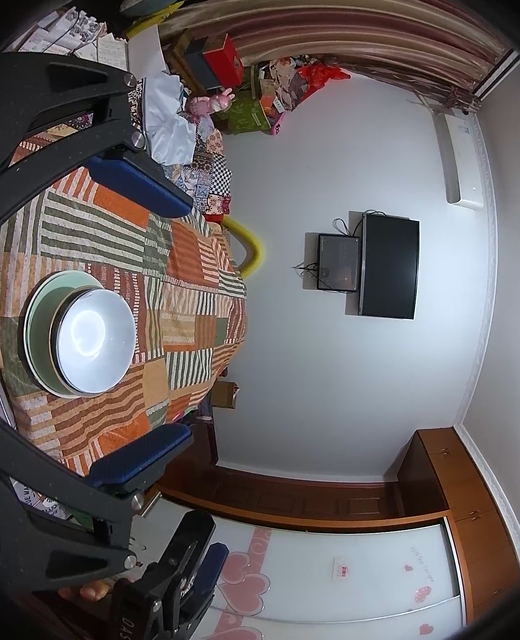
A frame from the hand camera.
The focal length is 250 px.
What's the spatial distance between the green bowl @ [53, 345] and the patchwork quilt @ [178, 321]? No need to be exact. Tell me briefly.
Estimated: 48 cm.
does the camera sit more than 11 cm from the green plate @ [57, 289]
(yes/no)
yes
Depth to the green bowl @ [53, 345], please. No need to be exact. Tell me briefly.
22 cm.
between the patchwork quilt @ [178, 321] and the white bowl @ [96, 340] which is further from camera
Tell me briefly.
The farther one is the patchwork quilt.
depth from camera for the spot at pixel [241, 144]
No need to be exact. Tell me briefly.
Around 160 cm.
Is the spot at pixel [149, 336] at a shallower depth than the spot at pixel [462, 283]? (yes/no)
yes
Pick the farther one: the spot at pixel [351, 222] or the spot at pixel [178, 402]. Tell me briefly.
The spot at pixel [351, 222] is farther.
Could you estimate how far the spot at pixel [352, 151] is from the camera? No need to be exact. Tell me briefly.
About 145 cm.
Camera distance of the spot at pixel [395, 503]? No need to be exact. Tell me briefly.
The depth is 163 cm.
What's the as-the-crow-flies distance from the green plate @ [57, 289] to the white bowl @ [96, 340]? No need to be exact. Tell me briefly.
10 cm
